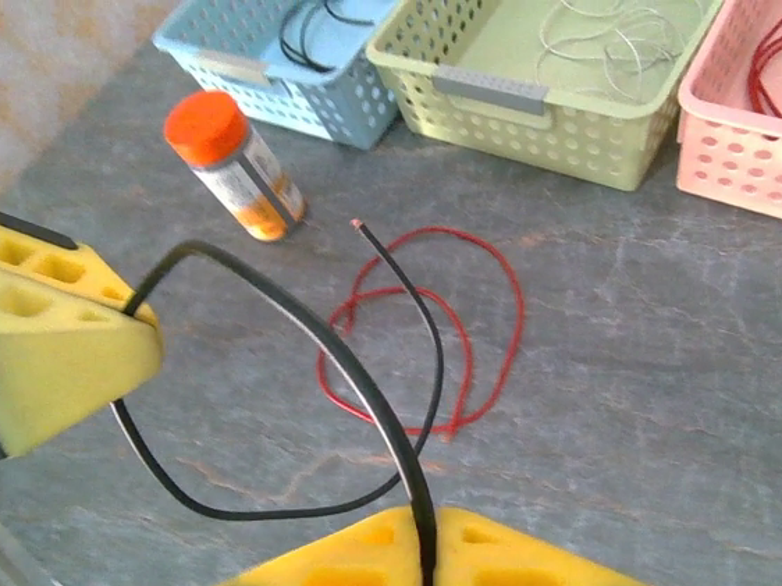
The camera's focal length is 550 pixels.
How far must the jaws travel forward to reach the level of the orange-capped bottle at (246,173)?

31.7 cm.

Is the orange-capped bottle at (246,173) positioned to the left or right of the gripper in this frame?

Left.

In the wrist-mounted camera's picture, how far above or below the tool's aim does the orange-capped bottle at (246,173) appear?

0.5 cm up.

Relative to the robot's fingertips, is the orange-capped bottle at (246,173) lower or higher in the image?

Higher.

